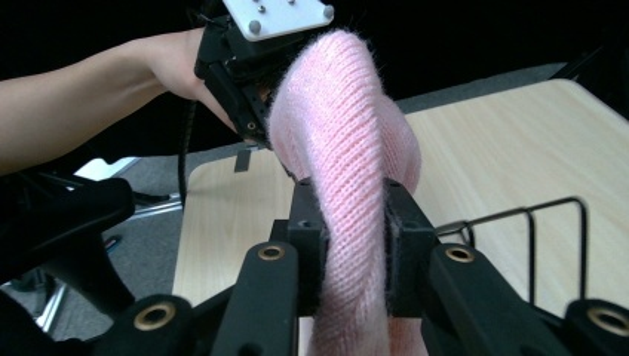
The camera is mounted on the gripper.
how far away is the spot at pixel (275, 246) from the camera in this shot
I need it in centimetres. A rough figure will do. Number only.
7
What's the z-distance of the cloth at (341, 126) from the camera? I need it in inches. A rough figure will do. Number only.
3
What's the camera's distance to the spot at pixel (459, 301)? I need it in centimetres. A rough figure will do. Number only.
6
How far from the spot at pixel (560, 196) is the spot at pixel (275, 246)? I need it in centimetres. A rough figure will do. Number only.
41
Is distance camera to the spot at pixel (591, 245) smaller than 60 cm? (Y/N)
Y
